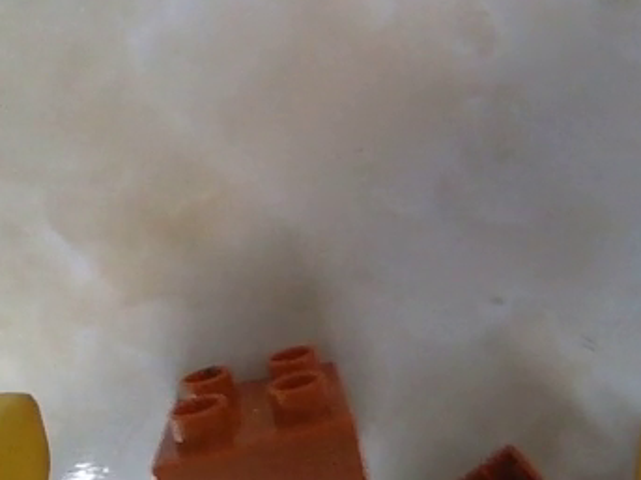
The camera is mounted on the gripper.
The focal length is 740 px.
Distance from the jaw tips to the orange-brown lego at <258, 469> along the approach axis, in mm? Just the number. 10
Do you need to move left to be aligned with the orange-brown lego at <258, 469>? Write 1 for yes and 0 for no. 1
